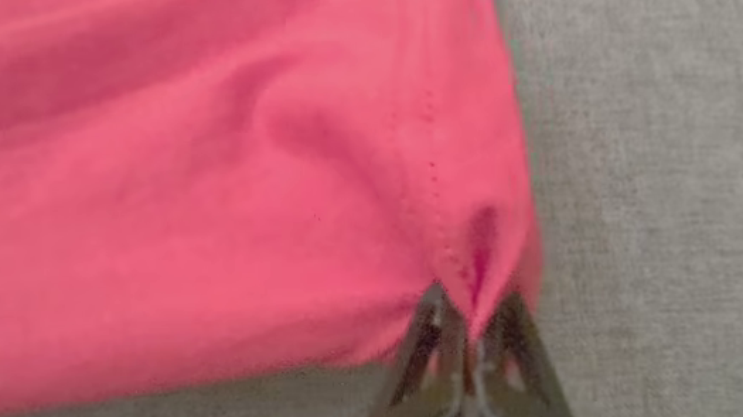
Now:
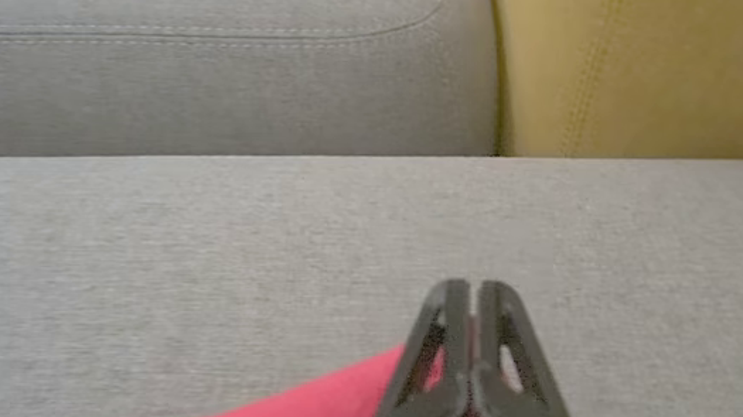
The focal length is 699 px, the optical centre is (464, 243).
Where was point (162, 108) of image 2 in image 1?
out of view
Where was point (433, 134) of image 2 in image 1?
out of view
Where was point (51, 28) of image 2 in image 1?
out of view
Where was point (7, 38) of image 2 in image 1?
out of view
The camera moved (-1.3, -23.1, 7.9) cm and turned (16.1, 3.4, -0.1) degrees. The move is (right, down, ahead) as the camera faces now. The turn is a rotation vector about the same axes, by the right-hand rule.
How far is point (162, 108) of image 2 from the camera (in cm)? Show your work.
Match in image 1: out of view, so can't triangulate
Depth ≈ 39.7 cm
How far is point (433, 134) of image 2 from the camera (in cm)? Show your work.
Match in image 1: out of view, so can't triangulate
Depth ≈ 44.7 cm
